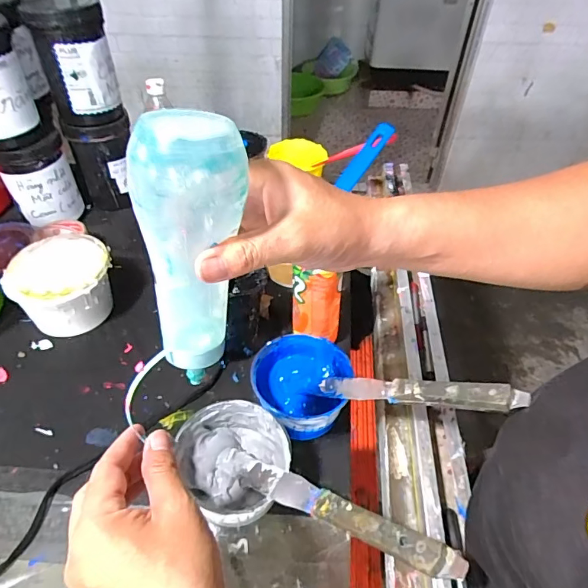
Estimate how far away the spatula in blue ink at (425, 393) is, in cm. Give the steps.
Edges: (319, 387), (531, 399)
True span ≈ 21.3 cm
Apparent span = √((531 - 319)² + (399 - 387)²) = 212 px
Focal length ≈ 440 px
Depth = focal length × true span / apparent span = 440 × 21.3 / 212 = 44.2 cm
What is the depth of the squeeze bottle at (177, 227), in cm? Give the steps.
Edges: (189, 109), (189, 381)
True span ≈ 16.6 cm
Apparent span = 381 - 109 = 272 px
Depth = focal length × true span / apparent span = 440 × 16.6 / 272 = 26.9 cm
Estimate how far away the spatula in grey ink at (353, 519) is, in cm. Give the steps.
Edges: (243, 469), (466, 574)
True span ≈ 20.3 cm
Apparent span = √((466 - 243)² + (574 - 469)²) = 246 px
Depth = focal length × true span / apparent span = 440 × 20.3 / 246 = 36.3 cm
